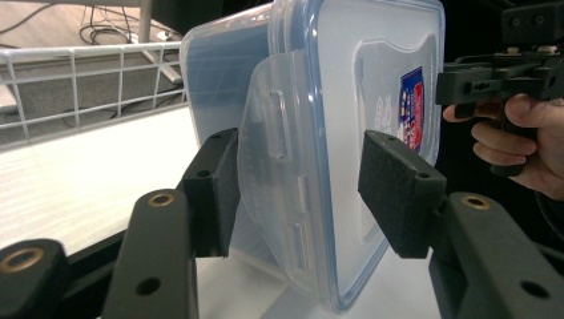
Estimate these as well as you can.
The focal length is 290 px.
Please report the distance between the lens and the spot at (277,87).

10.6 centimetres.

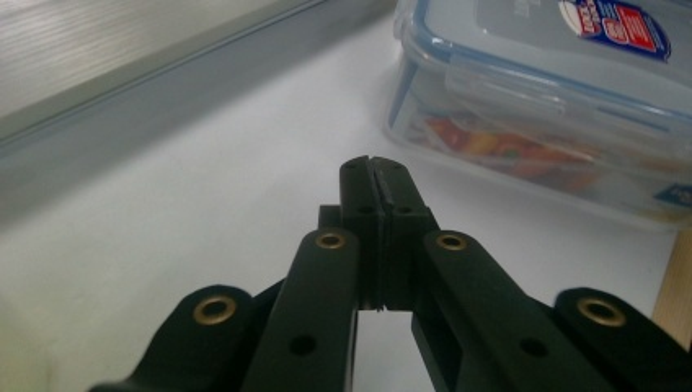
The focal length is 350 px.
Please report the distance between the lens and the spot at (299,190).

17.1 centimetres.

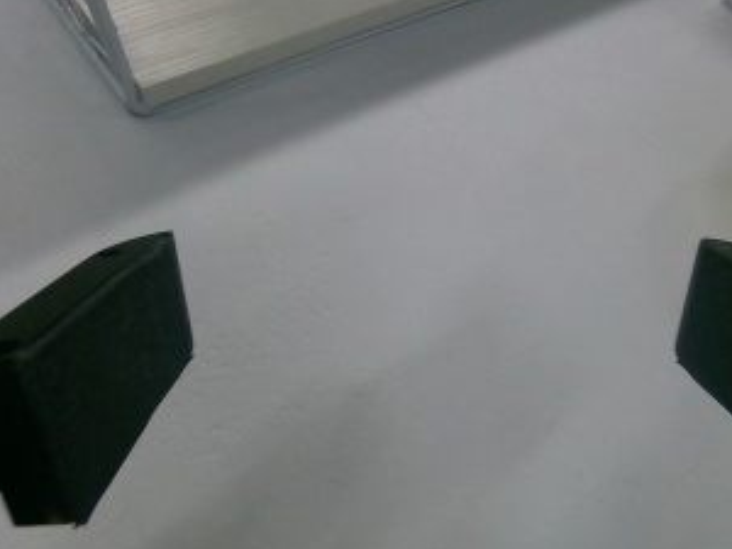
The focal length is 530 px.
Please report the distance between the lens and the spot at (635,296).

17.6 centimetres.

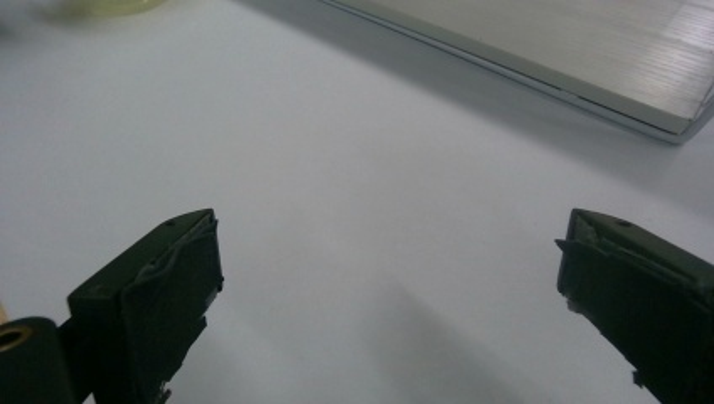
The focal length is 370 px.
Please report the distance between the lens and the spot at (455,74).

23.2 centimetres.

